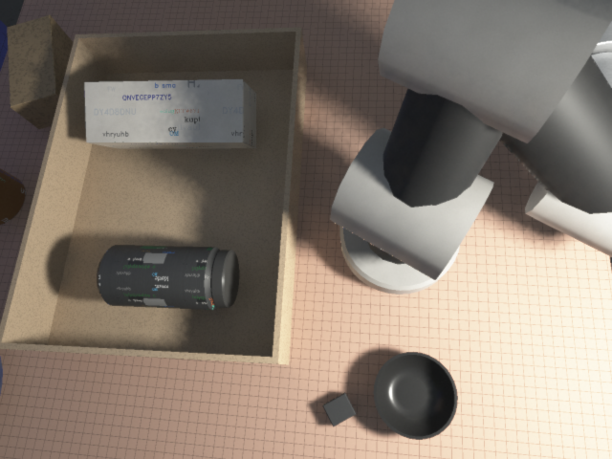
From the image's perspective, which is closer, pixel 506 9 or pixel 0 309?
pixel 506 9

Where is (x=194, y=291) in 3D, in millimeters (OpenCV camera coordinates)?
(-117, 65, 460)

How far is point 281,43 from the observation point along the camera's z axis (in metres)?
0.561

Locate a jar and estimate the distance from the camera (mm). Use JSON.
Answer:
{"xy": [168, 276], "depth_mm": 461}

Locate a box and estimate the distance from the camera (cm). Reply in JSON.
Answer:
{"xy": [171, 114], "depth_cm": 51.5}

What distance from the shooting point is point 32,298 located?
19.60 inches

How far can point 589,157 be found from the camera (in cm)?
31.8

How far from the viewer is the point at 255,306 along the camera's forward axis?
0.513 meters

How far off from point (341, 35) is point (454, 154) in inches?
15.04

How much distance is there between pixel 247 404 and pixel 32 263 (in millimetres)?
292

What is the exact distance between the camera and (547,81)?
0.795ft

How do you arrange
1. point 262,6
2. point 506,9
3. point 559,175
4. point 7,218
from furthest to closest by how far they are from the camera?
point 262,6, point 7,218, point 559,175, point 506,9

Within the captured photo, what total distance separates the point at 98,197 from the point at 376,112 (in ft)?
1.268

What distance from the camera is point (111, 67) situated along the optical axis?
0.626 meters

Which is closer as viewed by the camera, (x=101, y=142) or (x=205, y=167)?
(x=101, y=142)

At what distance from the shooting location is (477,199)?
354mm

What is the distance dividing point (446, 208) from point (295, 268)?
221 mm

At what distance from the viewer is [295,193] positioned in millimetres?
523

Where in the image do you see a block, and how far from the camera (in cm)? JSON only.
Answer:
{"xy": [338, 409], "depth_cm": 45.9}

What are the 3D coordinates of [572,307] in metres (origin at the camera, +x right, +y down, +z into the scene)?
(0.293, 0.086, 0.480)
